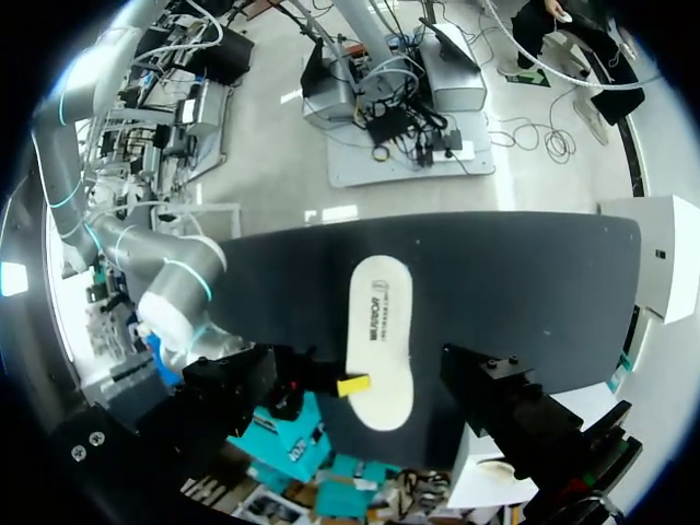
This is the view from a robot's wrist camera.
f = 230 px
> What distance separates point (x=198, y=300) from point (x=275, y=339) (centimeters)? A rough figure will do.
About 29 cm, straight-line.
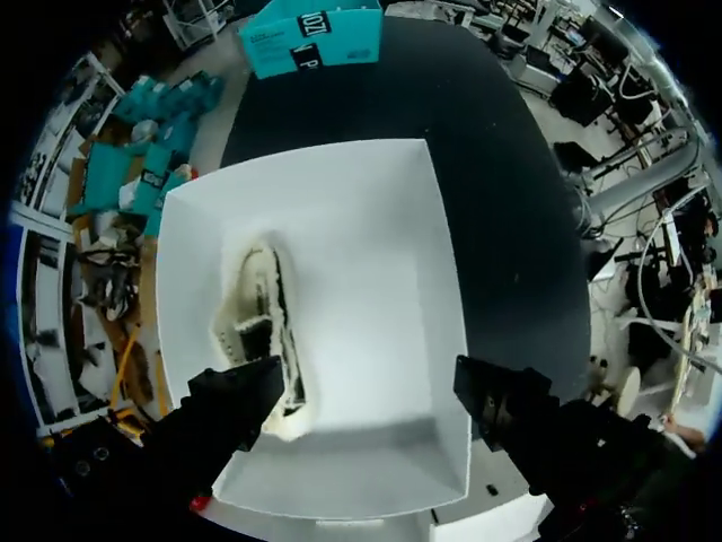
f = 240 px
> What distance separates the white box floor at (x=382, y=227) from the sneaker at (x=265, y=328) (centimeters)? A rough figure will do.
About 20 cm, straight-line.
